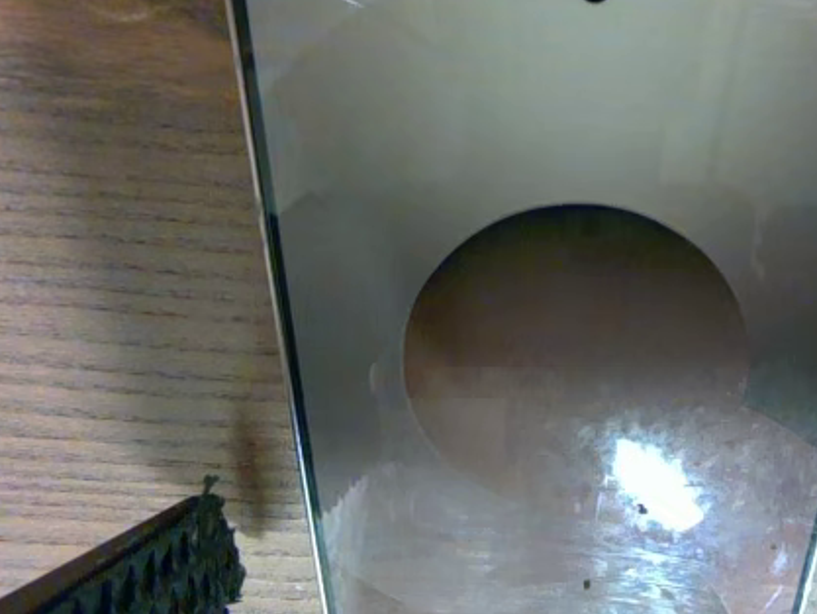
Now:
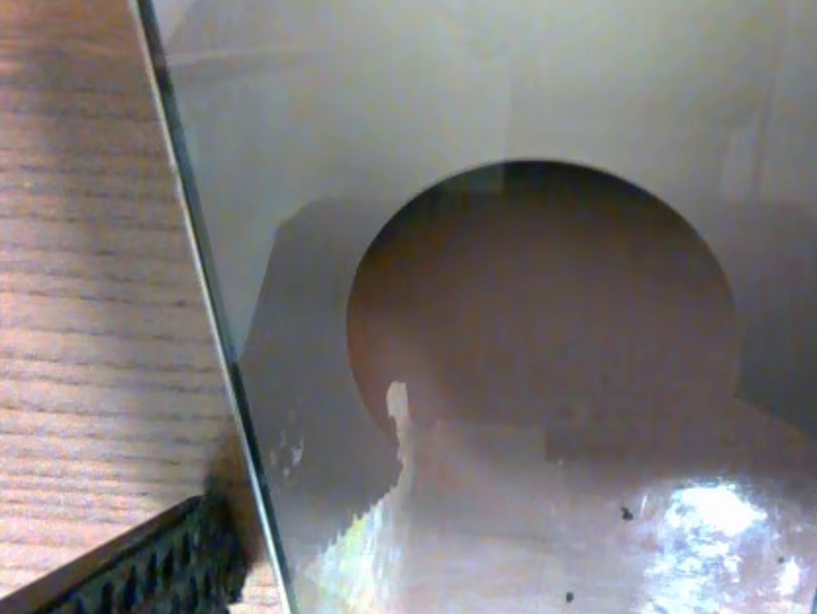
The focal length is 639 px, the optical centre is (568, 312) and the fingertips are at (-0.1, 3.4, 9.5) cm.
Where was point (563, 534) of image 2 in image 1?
[584, 527]
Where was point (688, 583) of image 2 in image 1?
[692, 569]
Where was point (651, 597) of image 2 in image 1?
[659, 582]
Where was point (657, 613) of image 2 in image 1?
[663, 596]
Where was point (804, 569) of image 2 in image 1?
[792, 555]
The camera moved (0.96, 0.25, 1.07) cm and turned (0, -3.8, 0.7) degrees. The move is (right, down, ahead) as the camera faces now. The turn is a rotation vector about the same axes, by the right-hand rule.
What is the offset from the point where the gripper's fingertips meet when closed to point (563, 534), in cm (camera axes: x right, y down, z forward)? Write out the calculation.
In image 1: (584, 527)
Lens distortion: small
Corrected for the turn = (584, 527) rotated by (0, 3.8, -0.7) degrees = (629, 527)
Shift in x = 629 - 563 = 66 px
Pixels from centre = 629 - 568 = 61 px
Depth = (focal length * move right - pixels from centre * move ahead) / shift = (639 * 0.96 - 61 * 1.07) / 66 = (613.44 - 65.27) / 66 = 548.17 / 66 = 8.3 cm
Right of the camera = (x - centre x) * depth / focal length = (563 - 568) * 8.3 / 639 = -0.1 cm
Down from the camera = (y - centre y) * depth / focal length = (534 - 312) * 8.3 / 639 = 2.9 cm
Offset = (right, down, depth) - fingertips = (-0.1, 2.9, 8.3) - (-0.1, 3.4, 9.5) = (0.0, -0.5, -1.2) cm
Between the fingers? yes
